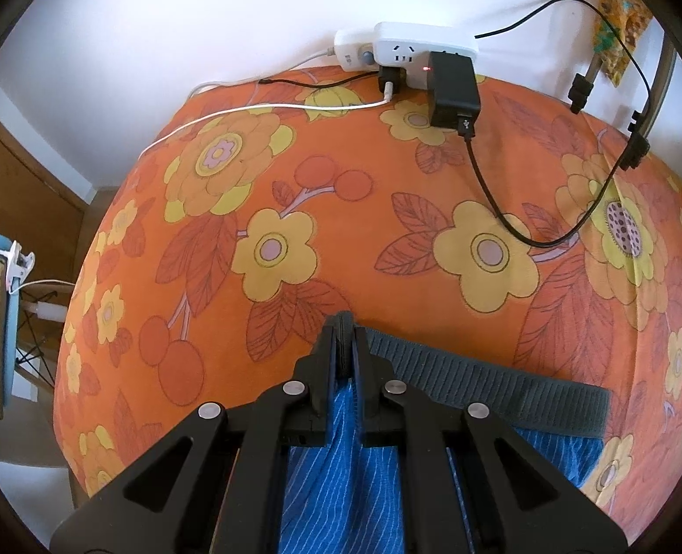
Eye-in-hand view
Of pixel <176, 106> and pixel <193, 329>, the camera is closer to pixel <193, 329>.
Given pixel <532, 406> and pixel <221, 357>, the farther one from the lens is pixel <221, 357>.
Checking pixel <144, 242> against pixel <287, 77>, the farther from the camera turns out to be pixel <287, 77>.
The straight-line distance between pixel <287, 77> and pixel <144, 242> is 262 millimeters.
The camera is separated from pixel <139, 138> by 490 millimeters.
